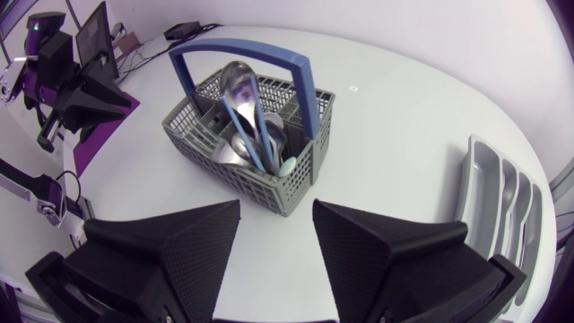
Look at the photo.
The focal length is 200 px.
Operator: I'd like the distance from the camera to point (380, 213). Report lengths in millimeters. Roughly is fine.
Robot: 268 mm
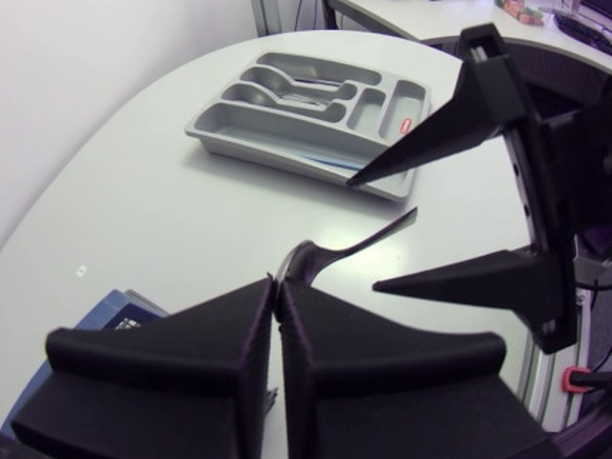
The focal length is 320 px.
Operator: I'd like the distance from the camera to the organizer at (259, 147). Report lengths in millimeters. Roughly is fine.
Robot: 444 mm
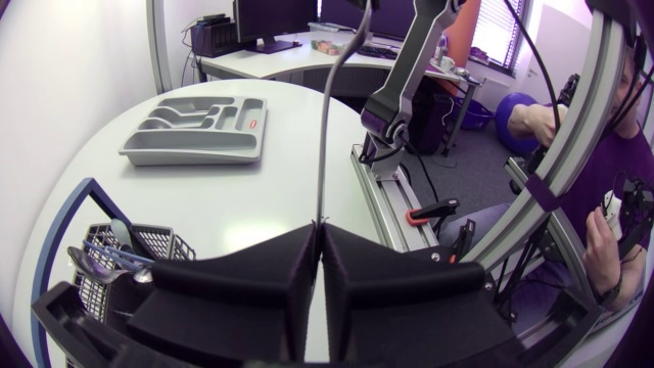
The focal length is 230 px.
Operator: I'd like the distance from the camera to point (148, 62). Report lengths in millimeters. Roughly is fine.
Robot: 900 mm
